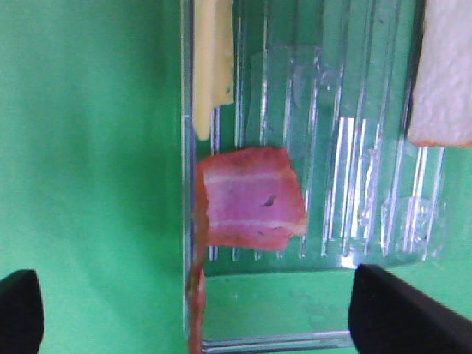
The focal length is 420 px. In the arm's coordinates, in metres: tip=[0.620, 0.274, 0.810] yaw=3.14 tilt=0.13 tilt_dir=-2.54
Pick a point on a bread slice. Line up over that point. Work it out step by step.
Bread slice: at (442, 93)
Where the gripper would land: (173, 205)
Offset right in the image: about 0.107 m
Offset up in the image: about 0.054 m
Image right, in the arm's axes = (cos(yaw), sin(yaw)) = (cos(3.14), sin(3.14)) = (-1.000, 0.002)
Image up, in the arm's axes = (-sin(yaw), cos(yaw)) = (-0.002, -1.000)
Move = offset right * image right + offset up * image up = 0.107 * (-1.000, 0.002) + 0.054 * (-0.002, -1.000) = (-0.107, -0.054) m
Target = tip + move = (0.620, 0.274) + (-0.107, -0.054) = (0.513, 0.220) m
Length of the move = sqrt((-0.107)^2 + (-0.054)^2) = 0.120 m
Lined up before the move (within 0.02 m)? 0.120 >= 0.02, so no
